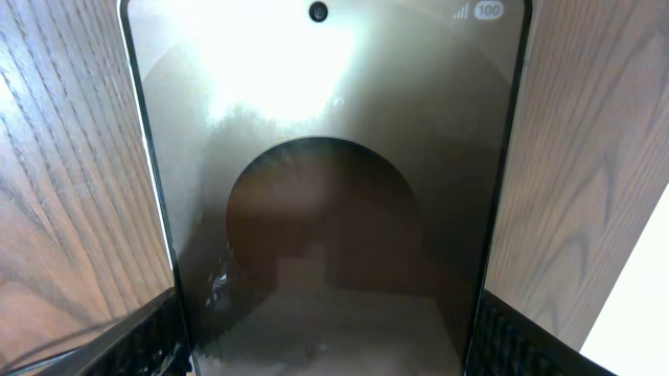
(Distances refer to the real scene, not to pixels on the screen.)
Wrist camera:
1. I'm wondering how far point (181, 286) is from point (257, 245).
roughly 0.023m
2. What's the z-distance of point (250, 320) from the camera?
roughly 0.090m
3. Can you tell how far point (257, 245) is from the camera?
roughly 0.083m
